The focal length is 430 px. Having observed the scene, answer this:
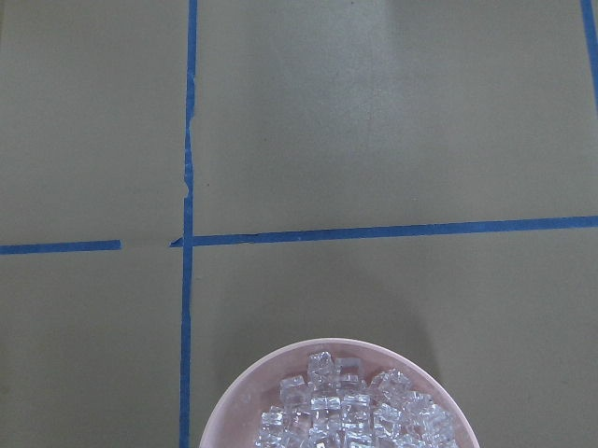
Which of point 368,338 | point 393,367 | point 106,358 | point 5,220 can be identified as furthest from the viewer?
point 5,220

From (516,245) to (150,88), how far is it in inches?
15.96

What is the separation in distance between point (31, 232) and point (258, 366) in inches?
12.27

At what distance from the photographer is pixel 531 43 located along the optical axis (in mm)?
425

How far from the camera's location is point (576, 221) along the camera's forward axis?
1.294ft

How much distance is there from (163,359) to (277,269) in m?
0.143

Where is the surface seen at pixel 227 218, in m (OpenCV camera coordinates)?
(-0.073, -0.004, 0.437)

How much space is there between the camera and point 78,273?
44.8 centimetres

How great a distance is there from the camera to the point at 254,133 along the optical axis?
447 mm

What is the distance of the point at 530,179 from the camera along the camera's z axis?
0.405 m

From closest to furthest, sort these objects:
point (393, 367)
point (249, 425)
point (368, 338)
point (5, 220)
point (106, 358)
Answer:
1. point (393, 367)
2. point (249, 425)
3. point (368, 338)
4. point (106, 358)
5. point (5, 220)

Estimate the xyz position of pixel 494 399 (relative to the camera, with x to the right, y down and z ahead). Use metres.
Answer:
(0.172, 0.157, 0.380)

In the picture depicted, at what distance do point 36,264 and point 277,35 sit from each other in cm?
35.3

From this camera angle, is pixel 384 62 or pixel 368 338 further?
pixel 384 62

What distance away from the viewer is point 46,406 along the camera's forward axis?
0.431 m

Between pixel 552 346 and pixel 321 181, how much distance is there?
257mm

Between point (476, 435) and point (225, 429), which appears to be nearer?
point (225, 429)

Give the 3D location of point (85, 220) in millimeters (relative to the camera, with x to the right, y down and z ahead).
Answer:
(-227, -2, 457)

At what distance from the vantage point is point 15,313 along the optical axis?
1.479 feet

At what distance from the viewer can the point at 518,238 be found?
1.308 ft

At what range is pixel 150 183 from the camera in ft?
1.488

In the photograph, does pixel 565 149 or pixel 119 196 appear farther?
pixel 119 196

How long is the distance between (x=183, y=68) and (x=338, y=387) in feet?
1.186
